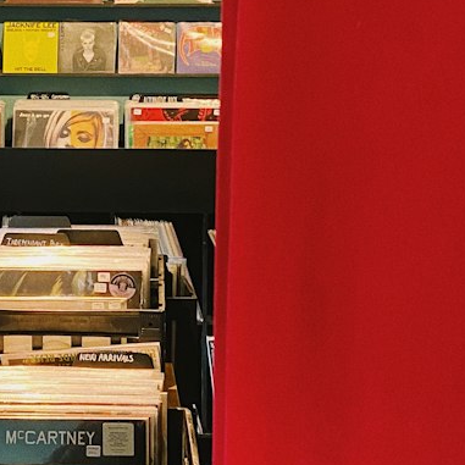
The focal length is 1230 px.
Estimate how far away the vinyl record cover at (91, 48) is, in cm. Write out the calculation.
Opposite edges: (58, 48), (117, 48)
Physical size: about 23.0 cm
Size in pixels = 117 - 58 = 59 px
Depth = focal length * physical size / size in pixels = 1230 * 23.0 / 59 = 479.5 cm
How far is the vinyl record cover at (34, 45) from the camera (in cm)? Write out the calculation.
Opposite edges: (1, 47), (59, 47)
Physical size: about 22.6 cm
Size in pixels = 59 - 1 = 58 px
Depth = focal length * physical size / size in pixels = 1230 * 22.6 / 58 = 479.3 cm
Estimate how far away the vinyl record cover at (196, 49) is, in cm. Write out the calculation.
Opposite edges: (199, 22), (199, 76)
Physical size: about 21.1 cm
Size in pixels = 76 - 22 = 54 px
Depth = focal length * physical size / size in pixels = 1230 * 21.1 / 54 = 480.6 cm
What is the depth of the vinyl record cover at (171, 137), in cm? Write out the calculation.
Opposite edges: (125, 134), (218, 136)
Physical size: about 32.0 cm
Size in pixels = sqrt((218 - 125)^2 + (136 - 134)^2) = 93 px
Depth = focal length * physical size / size in pixels = 1230 * 32.0 / 93 = 423.2 cm
